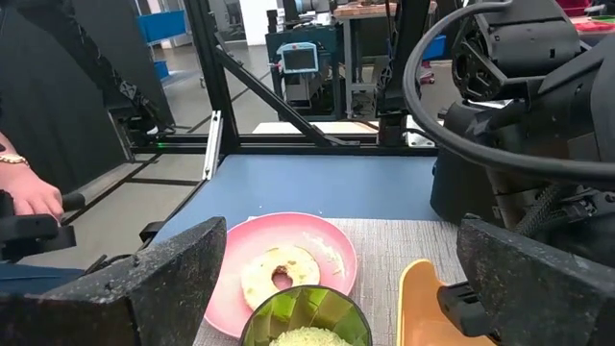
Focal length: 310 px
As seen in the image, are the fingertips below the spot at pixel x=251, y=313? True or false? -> False
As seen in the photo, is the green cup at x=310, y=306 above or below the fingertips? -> Below
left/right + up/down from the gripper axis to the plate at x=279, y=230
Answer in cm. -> Left: 5.3 centimetres and down: 17.2 centimetres
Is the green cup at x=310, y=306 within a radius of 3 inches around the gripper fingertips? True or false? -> False
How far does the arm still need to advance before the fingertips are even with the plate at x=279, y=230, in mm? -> 288 millimetres
